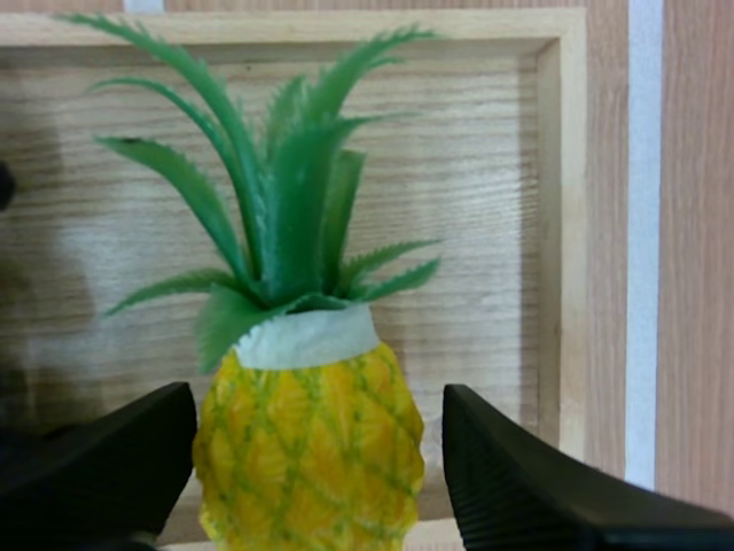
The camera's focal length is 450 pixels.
**Question:** what is distance of the pineapple at (304,458) to the camera
Reply in plain English.
**Answer:** About 8.3 cm from the camera.

**Question:** Which one is more in the foreground, pixel (481,356) or pixel (449,433)? Reply in plain English.
**Answer:** Pixel (449,433), it seems.

**Question:** Pixel (442,57): less than 6 cm from camera?
**Answer:** no

**Question:** Estimate, in the real 3D scene, the distance from pixel (109,340) to the pineapple at (304,458). Reply in plain English.
**Answer:** About 9.3 cm apart.

**Question:** Depth estimate for pixel (428,152), please. Reply in plain English.
**Answer:** Close to 14.1 cm.

